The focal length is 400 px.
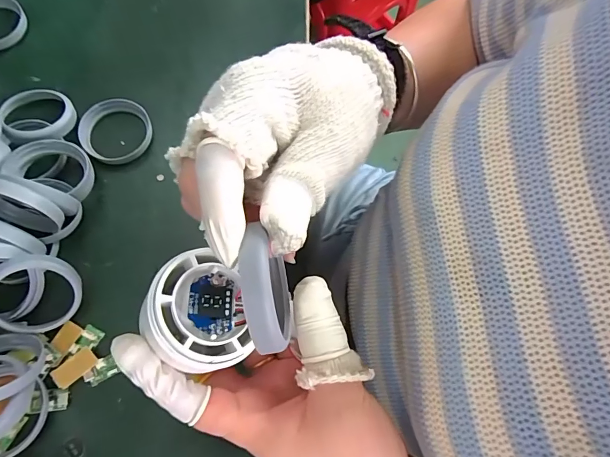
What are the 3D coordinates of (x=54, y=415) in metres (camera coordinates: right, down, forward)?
(-0.173, 0.130, 0.257)

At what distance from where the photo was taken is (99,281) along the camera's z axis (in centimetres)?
29.7

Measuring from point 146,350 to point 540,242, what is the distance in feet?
0.614

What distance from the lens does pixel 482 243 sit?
7.66 inches

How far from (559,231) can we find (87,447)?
30.4cm

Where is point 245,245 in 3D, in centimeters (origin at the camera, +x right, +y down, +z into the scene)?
(-2.4, 0.7, 15.5)

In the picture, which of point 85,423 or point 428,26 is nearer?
point 85,423

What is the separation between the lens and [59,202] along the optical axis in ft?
0.900

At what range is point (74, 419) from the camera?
0.845 feet

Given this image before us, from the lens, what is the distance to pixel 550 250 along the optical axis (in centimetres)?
17.7

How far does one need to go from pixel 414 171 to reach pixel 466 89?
5.5 centimetres

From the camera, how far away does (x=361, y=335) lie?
305mm

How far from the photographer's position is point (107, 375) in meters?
0.272

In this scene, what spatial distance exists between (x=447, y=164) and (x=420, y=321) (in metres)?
0.083

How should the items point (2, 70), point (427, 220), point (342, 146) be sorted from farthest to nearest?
1. point (2, 70)
2. point (427, 220)
3. point (342, 146)

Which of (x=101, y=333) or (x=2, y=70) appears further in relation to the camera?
(x=2, y=70)

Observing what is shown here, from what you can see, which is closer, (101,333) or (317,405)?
(317,405)

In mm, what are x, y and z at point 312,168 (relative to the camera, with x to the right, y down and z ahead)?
(3, -26, 173)

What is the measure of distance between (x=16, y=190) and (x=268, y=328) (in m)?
0.207

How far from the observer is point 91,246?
303 millimetres

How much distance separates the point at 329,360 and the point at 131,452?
7.00 inches

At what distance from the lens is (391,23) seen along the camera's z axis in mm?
1181

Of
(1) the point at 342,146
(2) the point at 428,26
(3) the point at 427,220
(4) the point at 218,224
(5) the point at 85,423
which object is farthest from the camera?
(2) the point at 428,26
